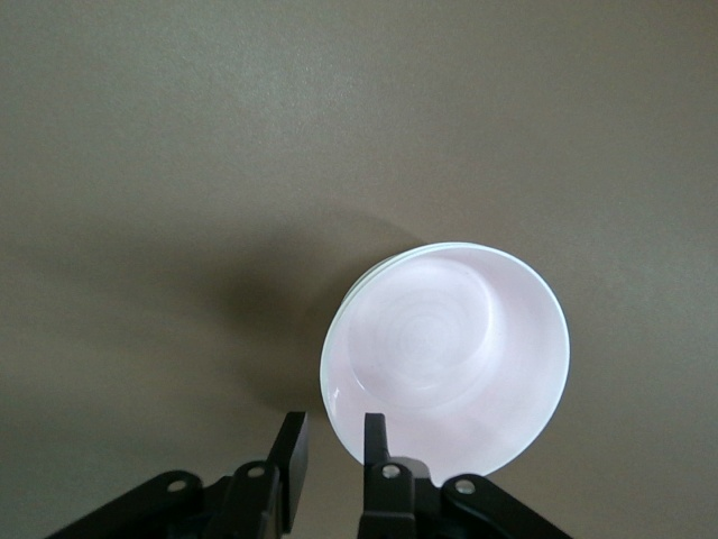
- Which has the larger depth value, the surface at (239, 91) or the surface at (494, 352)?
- the surface at (494, 352)
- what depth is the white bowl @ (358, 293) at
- 21.1 centimeters
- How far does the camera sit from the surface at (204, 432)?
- 23.7 centimeters
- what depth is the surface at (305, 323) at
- 23.4 centimeters
